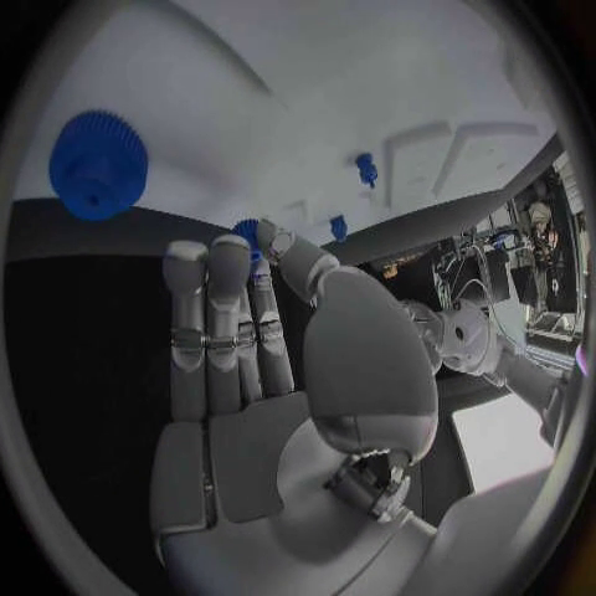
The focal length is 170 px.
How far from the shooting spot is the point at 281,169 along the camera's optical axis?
107 millimetres

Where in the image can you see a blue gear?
(99,149)

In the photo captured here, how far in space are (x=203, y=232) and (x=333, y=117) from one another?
0.166 metres

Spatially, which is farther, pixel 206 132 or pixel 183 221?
pixel 183 221

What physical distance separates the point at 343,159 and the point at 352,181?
0.034 meters

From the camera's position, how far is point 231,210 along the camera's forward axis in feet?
0.453

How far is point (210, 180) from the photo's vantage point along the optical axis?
3.80 inches

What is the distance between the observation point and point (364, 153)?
10.1 cm

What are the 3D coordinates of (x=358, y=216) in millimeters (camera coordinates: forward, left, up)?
(213, -91, 91)

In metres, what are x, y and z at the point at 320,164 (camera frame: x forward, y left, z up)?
(0.109, -0.021, 0.080)

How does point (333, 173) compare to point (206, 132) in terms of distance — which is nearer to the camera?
point (206, 132)

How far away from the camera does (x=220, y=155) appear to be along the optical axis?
0.081m

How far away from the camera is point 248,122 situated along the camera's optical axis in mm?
66

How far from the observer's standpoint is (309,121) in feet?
0.239

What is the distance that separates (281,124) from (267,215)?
0.093 metres

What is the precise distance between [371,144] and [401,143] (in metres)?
0.023

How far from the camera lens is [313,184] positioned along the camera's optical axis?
0.432 ft

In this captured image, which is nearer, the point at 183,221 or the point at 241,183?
the point at 241,183
